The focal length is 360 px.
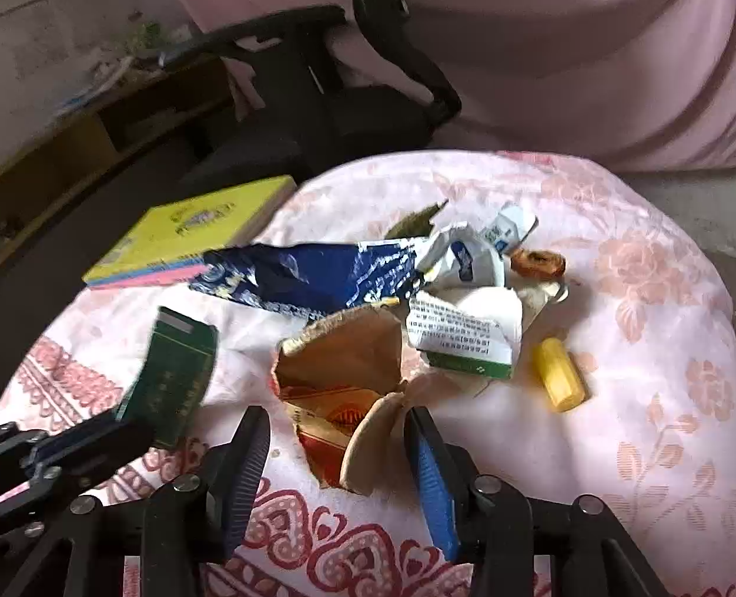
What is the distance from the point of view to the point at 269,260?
174 mm

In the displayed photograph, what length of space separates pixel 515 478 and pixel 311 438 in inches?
2.72

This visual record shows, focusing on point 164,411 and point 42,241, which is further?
point 42,241

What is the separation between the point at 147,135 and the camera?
67.3cm

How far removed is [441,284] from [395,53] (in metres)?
0.434

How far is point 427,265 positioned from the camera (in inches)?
5.65

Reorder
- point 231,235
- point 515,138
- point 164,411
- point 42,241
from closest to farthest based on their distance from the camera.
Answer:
point 164,411
point 231,235
point 42,241
point 515,138

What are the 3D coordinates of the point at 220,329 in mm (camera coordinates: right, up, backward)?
(-83, -17, -193)

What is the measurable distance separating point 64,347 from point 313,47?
2.857 ft

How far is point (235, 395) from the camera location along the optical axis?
153 mm

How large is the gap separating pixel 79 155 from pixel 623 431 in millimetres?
939

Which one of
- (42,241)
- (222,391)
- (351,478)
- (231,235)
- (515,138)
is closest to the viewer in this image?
(351,478)

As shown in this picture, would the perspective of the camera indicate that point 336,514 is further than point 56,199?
No

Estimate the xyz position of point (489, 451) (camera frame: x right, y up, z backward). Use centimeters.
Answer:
(4.3, -5.2, -11.3)

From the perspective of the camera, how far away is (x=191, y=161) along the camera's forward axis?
113.4 cm

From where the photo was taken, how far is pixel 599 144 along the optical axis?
29.35 inches

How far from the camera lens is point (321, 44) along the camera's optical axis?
0.746 meters

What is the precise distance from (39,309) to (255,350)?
654mm

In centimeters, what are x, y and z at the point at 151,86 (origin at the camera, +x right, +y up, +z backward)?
(-53.3, 56.2, -68.7)

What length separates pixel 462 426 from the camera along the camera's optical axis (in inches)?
4.84

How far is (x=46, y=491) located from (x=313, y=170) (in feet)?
1.521

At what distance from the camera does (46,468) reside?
3.14 inches

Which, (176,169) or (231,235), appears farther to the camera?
(176,169)
